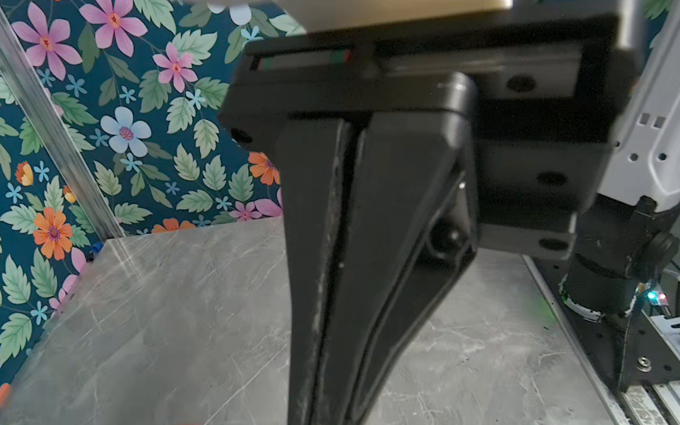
The distance from the camera to pixel [82, 51] is 59.9 cm.
The distance from the camera to pixel [581, 381] is 42.2 cm.
The distance from the camera to pixel [286, 71] is 11.0 cm.
The distance from the camera to pixel [57, 375] is 48.4 cm.
The distance from the camera to pixel [34, 165] is 61.5 cm.
The distance from the camera to pixel [597, 137] is 9.7 cm.
Measured from the camera, pixel [101, 345] is 51.8 cm away.
Pixel [34, 165] lies at a distance from pixel [597, 137] of about 78.0 cm.
